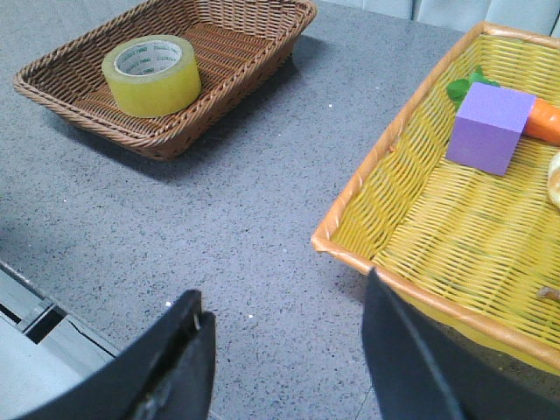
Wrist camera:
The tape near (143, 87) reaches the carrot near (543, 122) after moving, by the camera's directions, 42.5 centimetres to the right, 4.8 centimetres down and 4.9 centimetres back.
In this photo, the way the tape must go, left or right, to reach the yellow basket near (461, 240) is right.
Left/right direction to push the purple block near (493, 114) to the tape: left.
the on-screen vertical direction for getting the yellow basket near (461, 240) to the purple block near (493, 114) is up
